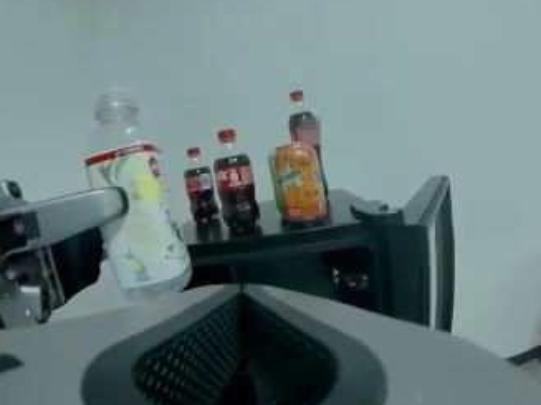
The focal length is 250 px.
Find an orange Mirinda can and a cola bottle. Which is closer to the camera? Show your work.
Orange Mirinda can: at (300, 174), depth ≈ 33.8 cm
Cola bottle: at (196, 177), depth ≈ 51.4 cm
Depths: 33.8 < 51.4
Closer: orange Mirinda can
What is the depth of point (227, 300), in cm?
9.4
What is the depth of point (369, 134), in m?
0.779
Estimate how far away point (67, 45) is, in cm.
90.5
